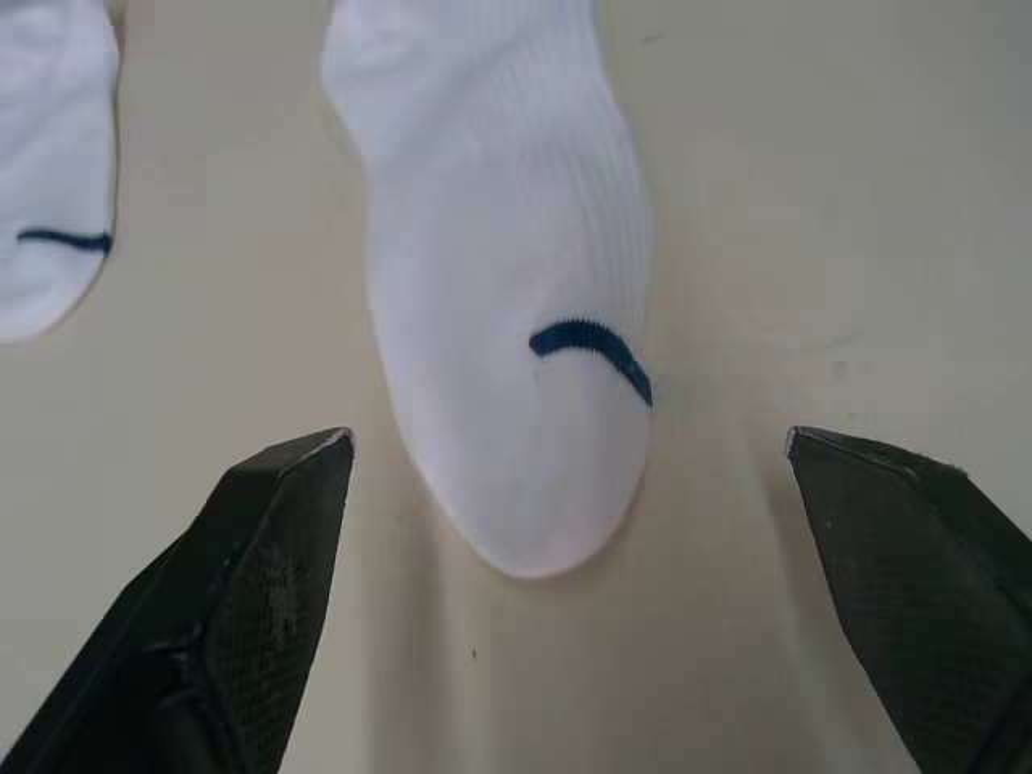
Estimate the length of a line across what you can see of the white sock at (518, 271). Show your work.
Physical size ~ 7.4 cm
Opposite edges: (369, 302), (652, 244)
Size in pixels = sqrt((652 - 369)**2 + (302 - 244)**2) = 289 px
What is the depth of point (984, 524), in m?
0.065
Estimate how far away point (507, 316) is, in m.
0.138
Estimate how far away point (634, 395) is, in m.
0.130
